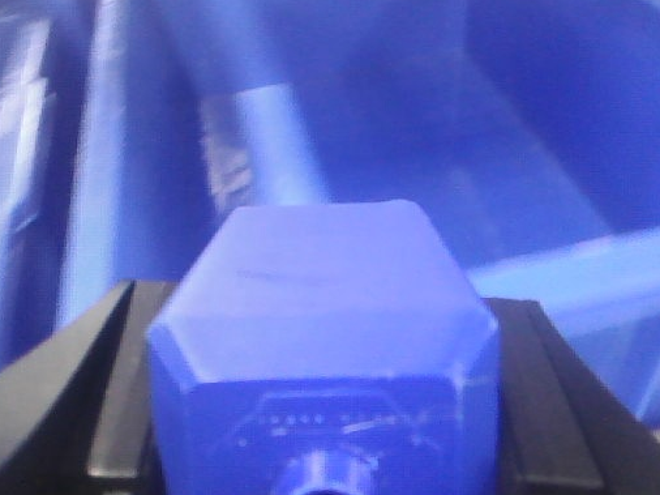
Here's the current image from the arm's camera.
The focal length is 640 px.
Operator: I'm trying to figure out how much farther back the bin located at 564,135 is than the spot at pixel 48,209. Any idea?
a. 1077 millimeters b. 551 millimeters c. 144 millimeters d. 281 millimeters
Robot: c. 144 millimeters
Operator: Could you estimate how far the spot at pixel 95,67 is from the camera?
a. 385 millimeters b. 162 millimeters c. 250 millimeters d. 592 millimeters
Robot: a. 385 millimeters
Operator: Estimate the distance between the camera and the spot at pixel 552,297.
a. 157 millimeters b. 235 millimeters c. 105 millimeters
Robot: b. 235 millimeters
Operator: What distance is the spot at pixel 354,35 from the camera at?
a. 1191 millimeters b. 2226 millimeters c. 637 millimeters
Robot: c. 637 millimeters
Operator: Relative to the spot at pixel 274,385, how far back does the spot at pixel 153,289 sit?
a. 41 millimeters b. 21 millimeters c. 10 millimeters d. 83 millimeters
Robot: a. 41 millimeters
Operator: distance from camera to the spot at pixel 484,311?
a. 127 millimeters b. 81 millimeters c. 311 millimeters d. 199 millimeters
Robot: b. 81 millimeters
